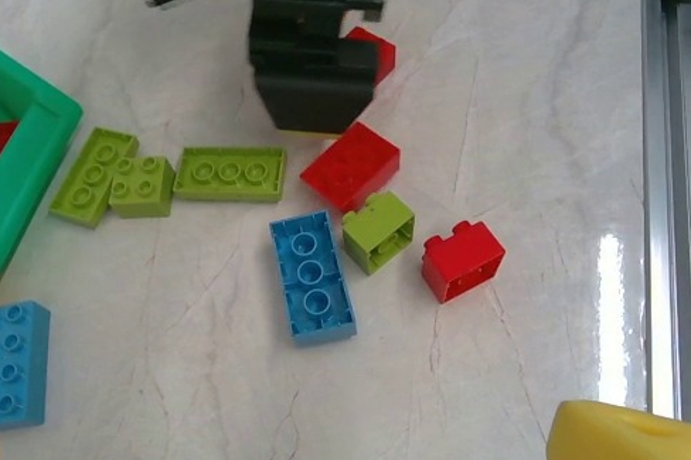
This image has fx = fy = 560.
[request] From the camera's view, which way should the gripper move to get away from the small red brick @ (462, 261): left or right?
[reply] left
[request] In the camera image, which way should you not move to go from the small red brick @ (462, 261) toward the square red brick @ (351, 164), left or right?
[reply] right
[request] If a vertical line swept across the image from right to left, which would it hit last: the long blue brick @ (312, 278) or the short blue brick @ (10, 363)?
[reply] the short blue brick
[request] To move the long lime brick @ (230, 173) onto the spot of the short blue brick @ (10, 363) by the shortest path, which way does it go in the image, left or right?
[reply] left
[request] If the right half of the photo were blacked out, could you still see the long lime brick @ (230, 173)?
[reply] yes
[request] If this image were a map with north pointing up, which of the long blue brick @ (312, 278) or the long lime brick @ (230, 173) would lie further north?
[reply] the long lime brick
